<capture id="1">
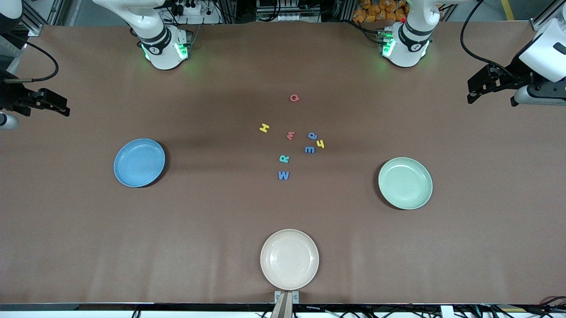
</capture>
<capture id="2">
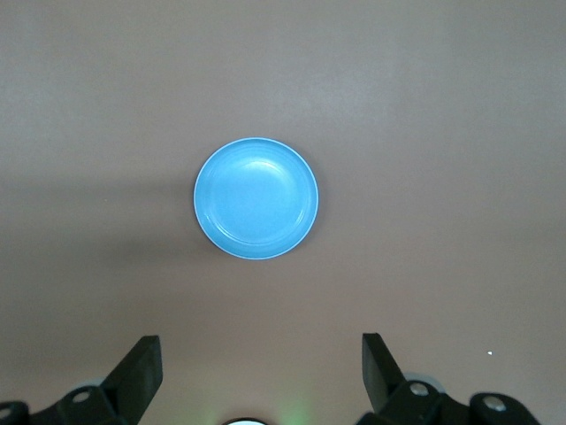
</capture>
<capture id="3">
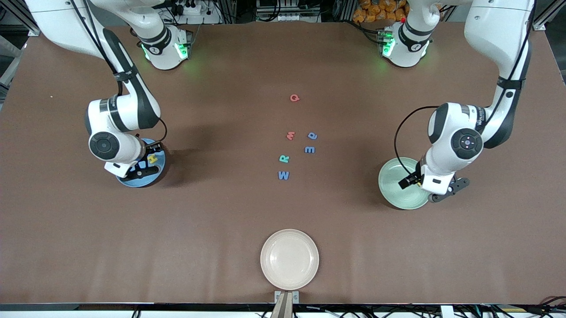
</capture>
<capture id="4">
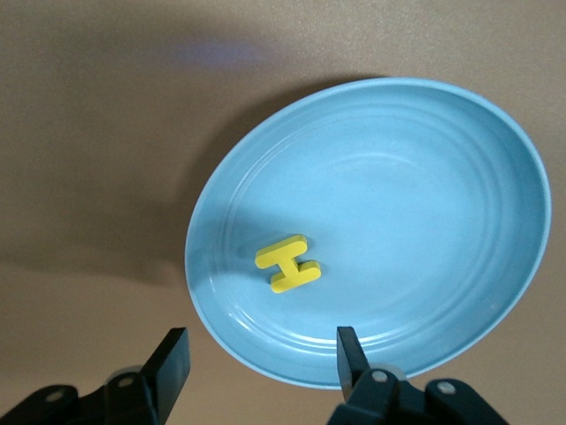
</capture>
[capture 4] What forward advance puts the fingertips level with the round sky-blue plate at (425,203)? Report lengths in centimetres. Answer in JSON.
{"result_cm": 3.6}

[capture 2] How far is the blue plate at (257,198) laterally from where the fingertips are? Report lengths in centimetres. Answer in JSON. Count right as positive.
{"right_cm": -3.1}

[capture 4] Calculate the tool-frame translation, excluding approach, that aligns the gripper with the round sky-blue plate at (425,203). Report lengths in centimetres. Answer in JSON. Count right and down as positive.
{"right_cm": 9.1, "down_cm": -6.1}

